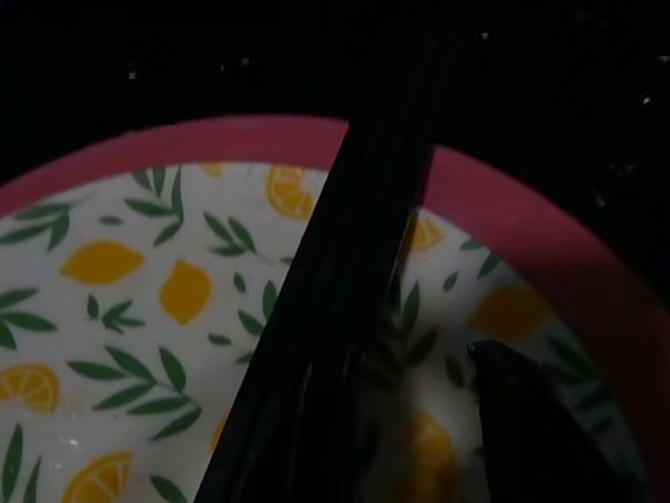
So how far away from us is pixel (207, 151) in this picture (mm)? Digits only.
166
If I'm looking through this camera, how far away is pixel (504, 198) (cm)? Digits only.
14.9
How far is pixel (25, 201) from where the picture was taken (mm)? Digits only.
160
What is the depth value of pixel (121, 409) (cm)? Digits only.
13.5
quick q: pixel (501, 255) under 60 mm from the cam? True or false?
false
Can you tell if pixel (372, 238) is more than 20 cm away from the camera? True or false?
false
